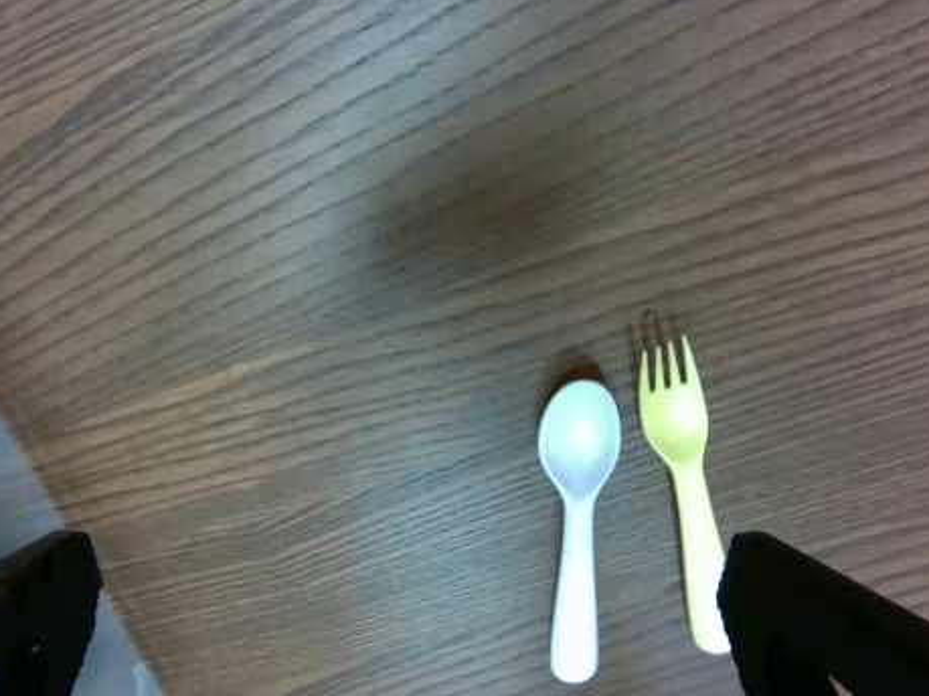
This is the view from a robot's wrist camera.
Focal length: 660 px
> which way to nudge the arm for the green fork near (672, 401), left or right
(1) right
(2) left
(1)
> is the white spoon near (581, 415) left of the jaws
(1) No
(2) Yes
(1)
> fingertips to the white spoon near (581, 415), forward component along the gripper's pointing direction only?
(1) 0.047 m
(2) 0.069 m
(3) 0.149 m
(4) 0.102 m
(3)
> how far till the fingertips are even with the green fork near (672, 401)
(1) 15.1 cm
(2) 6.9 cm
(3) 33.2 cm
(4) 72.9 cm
(1)
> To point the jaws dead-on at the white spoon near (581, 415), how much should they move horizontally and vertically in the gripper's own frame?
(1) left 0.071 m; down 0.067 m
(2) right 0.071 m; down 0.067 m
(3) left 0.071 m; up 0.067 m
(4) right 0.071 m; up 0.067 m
(2)
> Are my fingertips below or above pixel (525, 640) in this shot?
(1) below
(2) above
(2)
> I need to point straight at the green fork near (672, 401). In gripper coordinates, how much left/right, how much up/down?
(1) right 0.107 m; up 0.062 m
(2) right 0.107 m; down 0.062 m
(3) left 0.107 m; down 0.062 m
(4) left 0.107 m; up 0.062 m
(2)
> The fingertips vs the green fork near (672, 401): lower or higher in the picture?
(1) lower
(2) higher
(1)
